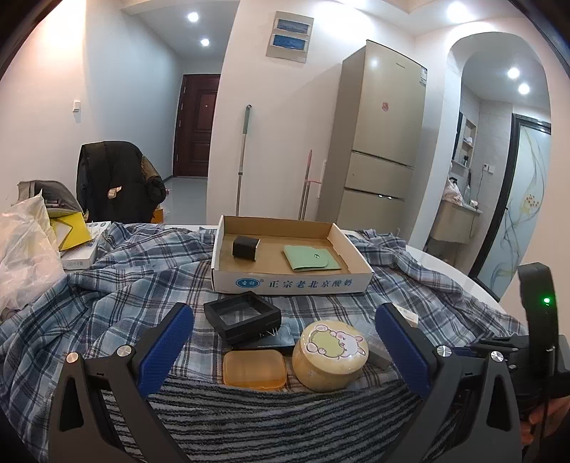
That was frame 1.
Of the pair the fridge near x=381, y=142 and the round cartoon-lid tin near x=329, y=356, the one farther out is the fridge.
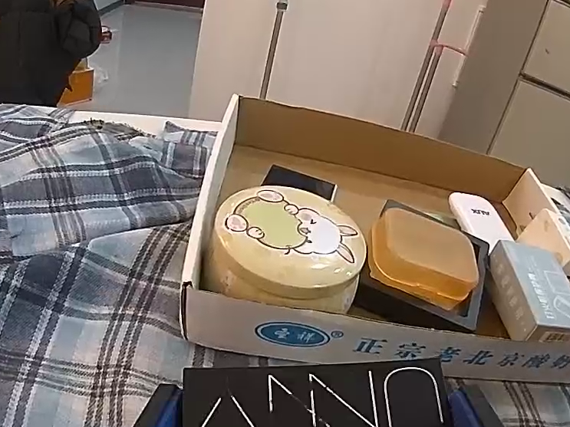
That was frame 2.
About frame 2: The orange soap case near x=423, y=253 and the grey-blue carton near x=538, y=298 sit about 69 mm from each other.
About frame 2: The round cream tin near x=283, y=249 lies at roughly 195 mm from the camera.
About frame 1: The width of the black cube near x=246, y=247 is 40 mm.
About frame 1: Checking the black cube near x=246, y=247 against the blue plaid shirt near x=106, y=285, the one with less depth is the blue plaid shirt.
